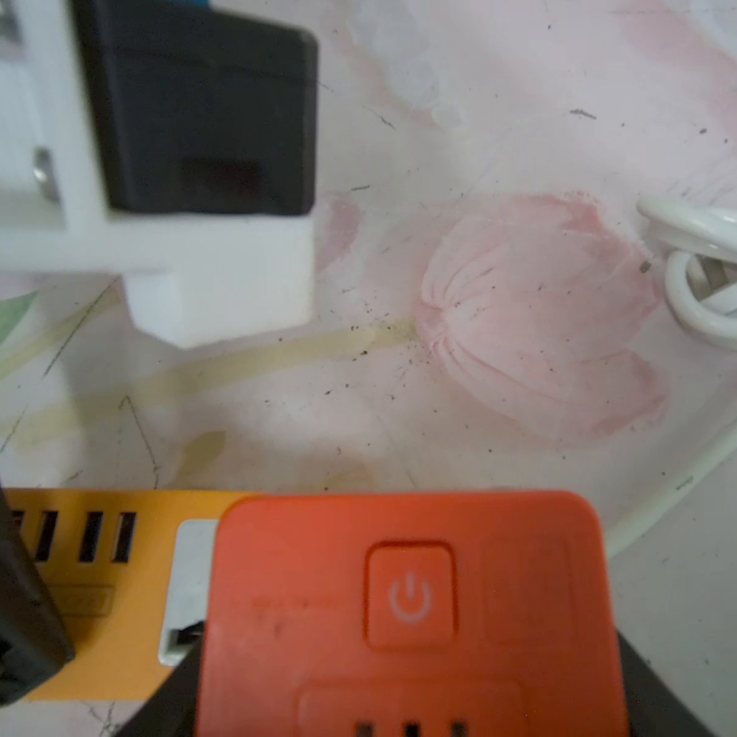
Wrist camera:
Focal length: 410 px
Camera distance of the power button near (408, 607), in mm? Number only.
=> 57
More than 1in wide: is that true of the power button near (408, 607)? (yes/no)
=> no
